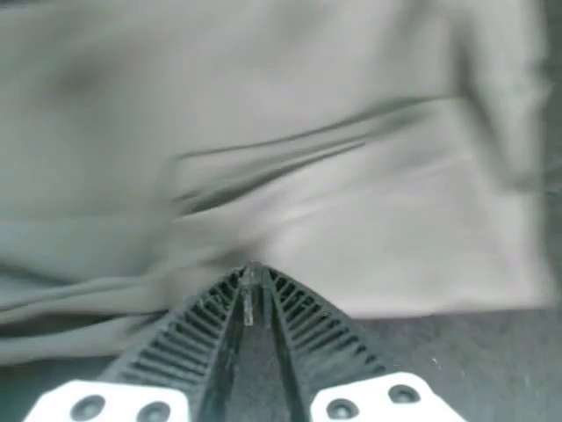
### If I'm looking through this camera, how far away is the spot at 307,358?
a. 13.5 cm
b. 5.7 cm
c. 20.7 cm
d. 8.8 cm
d.

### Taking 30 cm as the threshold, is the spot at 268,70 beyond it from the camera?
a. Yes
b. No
b.

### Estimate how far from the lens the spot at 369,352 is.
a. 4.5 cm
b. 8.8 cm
b.

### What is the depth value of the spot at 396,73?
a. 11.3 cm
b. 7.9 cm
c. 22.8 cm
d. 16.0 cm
d.

